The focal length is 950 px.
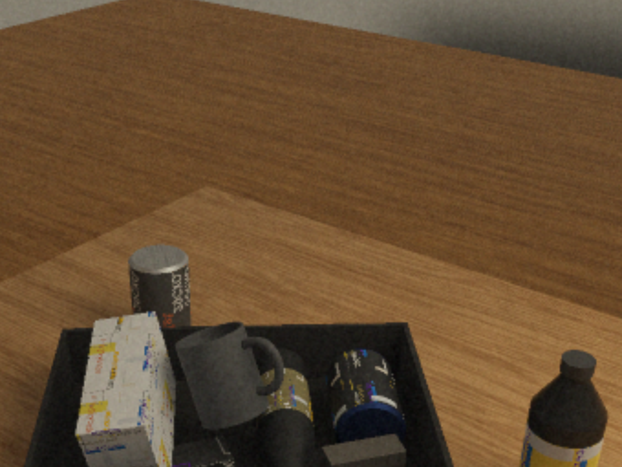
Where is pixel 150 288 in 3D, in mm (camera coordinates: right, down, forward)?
(-195, 67, 1151)

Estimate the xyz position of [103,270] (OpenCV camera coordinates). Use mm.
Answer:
(-301, 54, 1371)

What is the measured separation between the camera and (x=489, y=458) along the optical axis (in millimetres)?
1008

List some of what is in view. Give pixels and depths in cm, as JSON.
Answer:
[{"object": "can", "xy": [161, 284], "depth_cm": 114.9}, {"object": "block", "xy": [363, 464], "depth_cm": 93.3}, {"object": "mug", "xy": [227, 374], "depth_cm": 93.9}]

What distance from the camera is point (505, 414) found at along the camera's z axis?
3.546ft

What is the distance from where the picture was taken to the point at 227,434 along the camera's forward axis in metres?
1.026

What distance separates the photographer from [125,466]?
87.4cm

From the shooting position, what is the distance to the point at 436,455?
36.49 inches

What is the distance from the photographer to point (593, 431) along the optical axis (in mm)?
851

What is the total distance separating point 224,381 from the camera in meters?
0.939

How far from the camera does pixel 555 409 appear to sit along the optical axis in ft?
2.807
